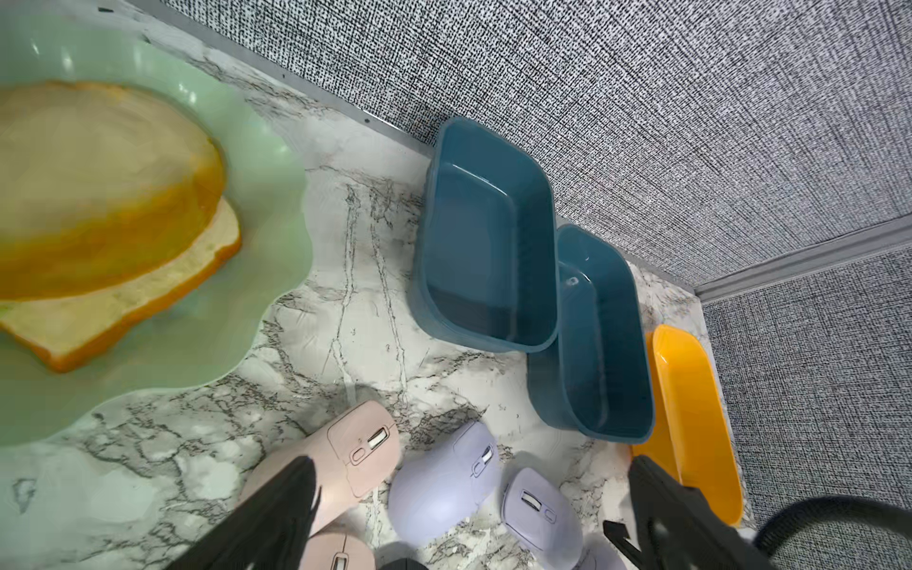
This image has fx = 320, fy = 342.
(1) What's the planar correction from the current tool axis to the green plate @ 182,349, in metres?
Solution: Go 0.175 metres left and 0.031 metres down.
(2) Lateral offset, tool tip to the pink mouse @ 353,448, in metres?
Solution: 0.080 metres left.
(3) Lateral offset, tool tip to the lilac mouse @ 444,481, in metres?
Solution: 0.016 metres left.
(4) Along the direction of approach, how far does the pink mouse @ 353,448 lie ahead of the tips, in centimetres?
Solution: About 9.3 centimetres along the axis.
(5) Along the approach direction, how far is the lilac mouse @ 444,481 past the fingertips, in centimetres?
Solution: The lilac mouse @ 444,481: 10.1 centimetres.
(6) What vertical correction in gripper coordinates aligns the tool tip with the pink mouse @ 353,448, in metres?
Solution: Move the gripper 0.108 metres down.
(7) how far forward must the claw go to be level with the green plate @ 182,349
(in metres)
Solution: Roughly 0.098 metres ahead of the tips.
